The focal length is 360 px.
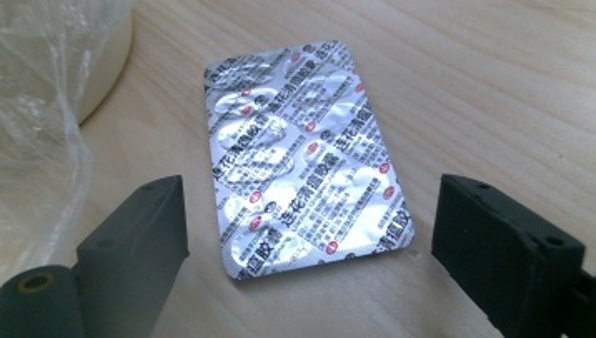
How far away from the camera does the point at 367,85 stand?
144mm

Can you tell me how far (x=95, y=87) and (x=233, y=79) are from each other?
0.06 meters

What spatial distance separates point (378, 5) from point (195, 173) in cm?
11.1

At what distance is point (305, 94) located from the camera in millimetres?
132

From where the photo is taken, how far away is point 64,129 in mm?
82

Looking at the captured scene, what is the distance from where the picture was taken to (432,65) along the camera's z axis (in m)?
0.15

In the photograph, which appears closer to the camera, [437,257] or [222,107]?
[437,257]

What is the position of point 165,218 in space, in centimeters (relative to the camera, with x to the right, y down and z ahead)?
(-3.0, 1.1, 7.9)

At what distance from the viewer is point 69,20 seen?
79mm

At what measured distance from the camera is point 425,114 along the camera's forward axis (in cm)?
13.6

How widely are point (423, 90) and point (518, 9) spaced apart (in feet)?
0.21

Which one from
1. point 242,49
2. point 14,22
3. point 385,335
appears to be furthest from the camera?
point 242,49

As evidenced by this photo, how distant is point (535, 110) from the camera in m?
0.14

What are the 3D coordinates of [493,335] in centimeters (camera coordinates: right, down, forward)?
(5.4, 4.6, 10.1)

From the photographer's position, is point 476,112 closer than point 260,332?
No

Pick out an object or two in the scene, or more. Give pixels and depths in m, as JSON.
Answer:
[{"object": "foil blister pack", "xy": [305, 157], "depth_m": 0.119}]

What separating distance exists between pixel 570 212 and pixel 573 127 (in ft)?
0.11

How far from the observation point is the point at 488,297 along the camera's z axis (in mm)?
75
